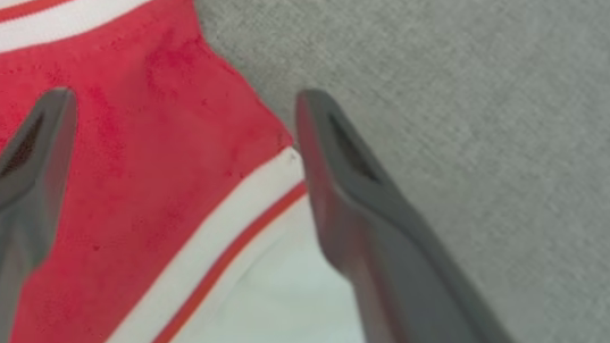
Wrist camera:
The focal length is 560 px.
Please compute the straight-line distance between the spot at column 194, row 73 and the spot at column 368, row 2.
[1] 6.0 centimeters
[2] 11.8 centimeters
1
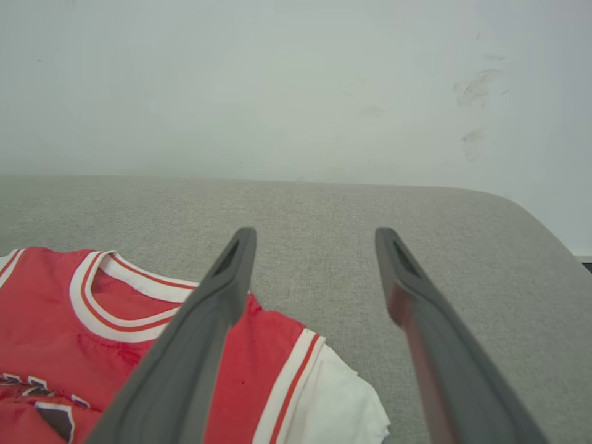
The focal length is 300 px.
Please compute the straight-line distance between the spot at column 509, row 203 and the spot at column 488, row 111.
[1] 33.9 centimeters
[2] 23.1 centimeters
2
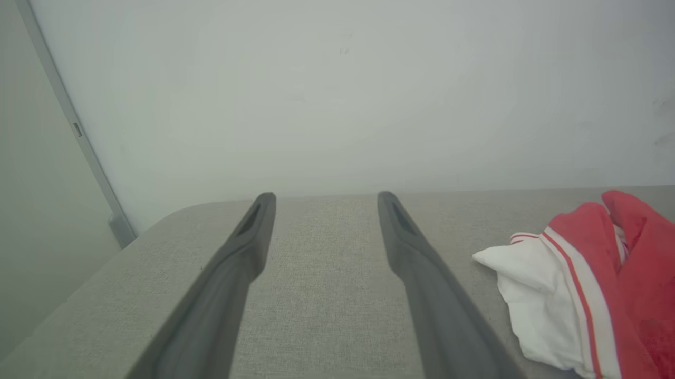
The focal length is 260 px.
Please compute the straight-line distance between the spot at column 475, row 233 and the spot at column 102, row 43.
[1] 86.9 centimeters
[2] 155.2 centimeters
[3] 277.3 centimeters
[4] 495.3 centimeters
1
